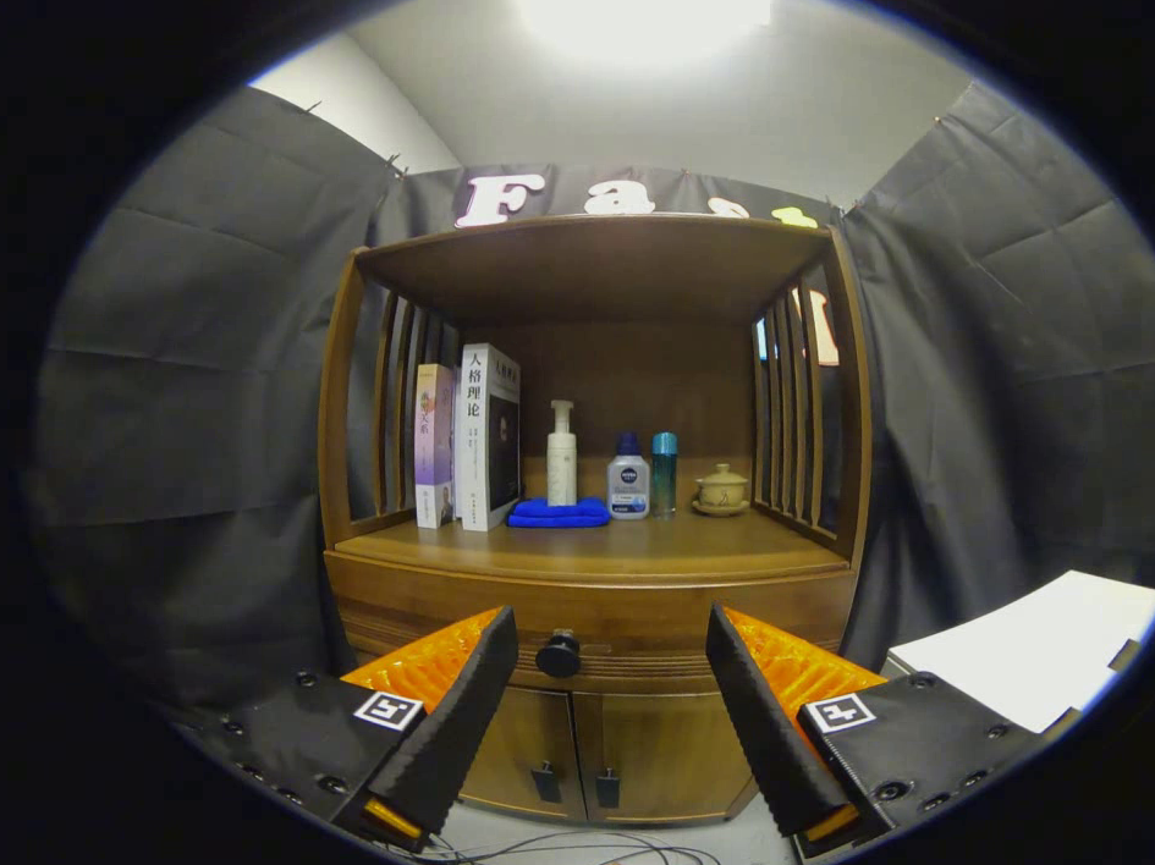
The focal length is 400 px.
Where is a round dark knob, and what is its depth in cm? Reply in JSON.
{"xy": [561, 650], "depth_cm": 28.2}
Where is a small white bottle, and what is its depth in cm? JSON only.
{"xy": [627, 470], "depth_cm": 56.5}
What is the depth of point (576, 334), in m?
0.69
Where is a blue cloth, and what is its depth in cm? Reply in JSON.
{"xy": [534, 513], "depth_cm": 51.2}
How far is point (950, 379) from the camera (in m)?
0.80
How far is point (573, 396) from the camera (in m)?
0.69
